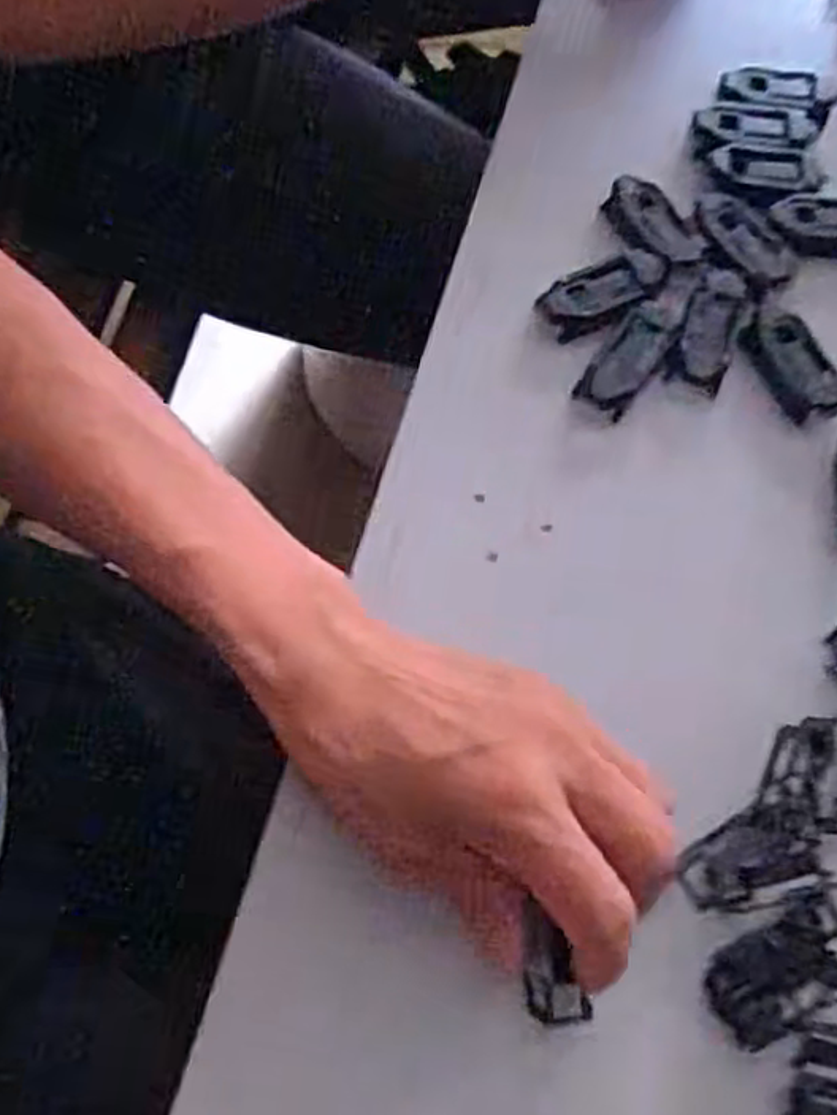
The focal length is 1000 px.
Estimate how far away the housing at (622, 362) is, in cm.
38.2
